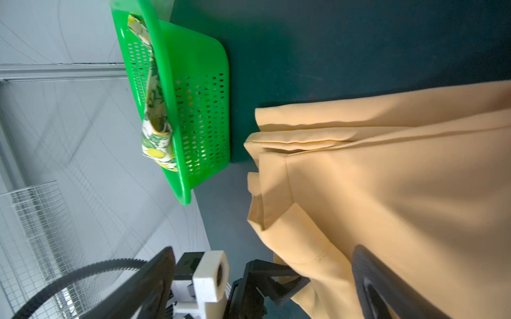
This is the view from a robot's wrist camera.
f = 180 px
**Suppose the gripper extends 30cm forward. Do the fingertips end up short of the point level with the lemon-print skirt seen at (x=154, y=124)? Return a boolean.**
False

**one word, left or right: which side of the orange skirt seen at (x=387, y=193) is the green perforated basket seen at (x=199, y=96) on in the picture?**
left

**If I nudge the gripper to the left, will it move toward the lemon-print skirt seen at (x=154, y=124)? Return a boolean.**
True

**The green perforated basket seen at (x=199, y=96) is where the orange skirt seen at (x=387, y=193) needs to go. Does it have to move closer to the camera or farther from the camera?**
farther

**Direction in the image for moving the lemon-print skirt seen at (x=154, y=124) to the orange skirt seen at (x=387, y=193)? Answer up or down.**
down

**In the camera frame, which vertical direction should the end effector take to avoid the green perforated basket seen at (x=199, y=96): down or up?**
down

